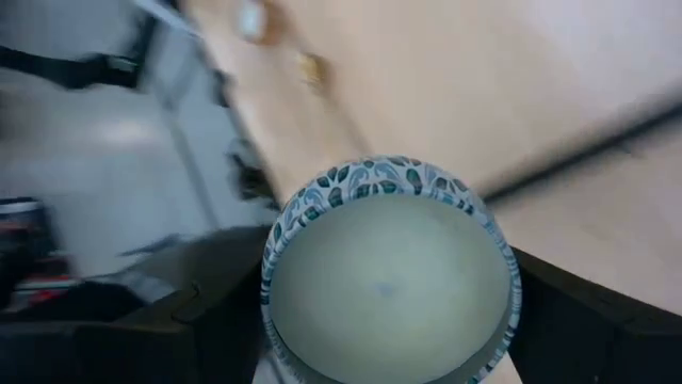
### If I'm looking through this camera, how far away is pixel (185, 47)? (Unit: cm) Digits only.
236.7

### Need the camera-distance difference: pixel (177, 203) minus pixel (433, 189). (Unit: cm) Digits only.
271.0

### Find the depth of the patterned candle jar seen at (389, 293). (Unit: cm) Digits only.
8.8

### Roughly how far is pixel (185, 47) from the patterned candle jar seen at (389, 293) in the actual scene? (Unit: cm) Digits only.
273.3

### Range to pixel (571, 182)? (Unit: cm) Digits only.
28.9

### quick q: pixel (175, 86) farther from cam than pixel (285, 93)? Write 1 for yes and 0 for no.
1

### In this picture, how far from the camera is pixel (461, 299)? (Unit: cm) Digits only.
8.7

